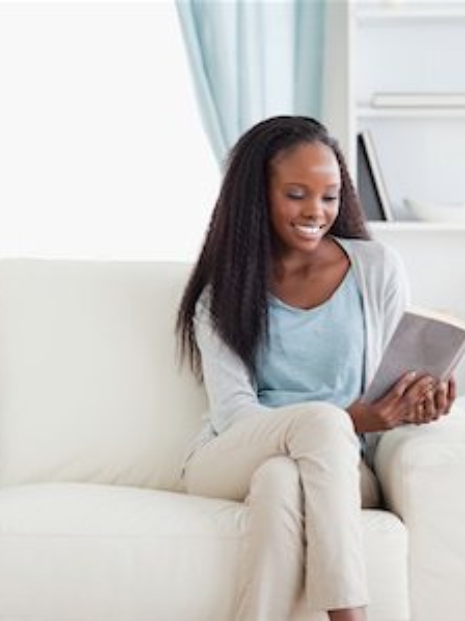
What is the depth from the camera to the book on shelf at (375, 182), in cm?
447.7
